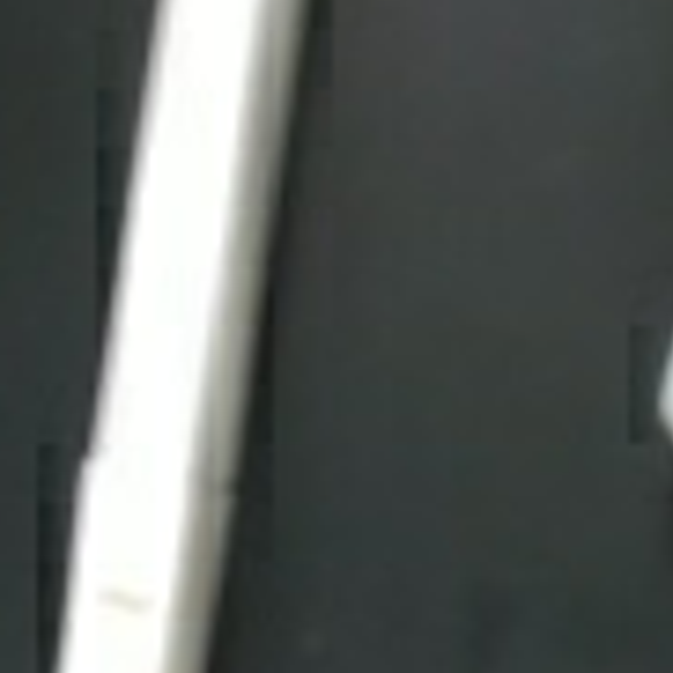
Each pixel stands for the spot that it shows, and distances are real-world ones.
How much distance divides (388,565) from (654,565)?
61 millimetres

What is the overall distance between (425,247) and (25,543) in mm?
103

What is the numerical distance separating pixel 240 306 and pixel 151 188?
0.087ft

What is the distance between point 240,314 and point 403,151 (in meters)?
0.044

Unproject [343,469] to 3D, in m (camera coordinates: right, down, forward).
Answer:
(0.002, 0.018, 0.275)

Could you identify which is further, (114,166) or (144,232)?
(114,166)

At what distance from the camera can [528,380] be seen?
10.52 inches

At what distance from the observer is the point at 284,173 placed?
28.3cm

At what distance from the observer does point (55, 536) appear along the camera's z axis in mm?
287

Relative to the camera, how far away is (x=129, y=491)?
0.825 ft

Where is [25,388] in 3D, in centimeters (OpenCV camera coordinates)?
(-7.4, 0.7, 29.1)

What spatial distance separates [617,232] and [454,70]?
0.044 m

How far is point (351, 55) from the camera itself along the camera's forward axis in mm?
281

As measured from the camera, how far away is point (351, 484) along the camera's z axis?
10.79 inches

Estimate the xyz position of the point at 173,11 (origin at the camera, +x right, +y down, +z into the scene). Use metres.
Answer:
(-0.035, -0.040, 0.257)

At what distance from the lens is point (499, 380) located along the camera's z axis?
269 millimetres

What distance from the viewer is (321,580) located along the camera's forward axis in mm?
274

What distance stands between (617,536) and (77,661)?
4.66 inches

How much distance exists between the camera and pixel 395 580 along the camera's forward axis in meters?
0.271
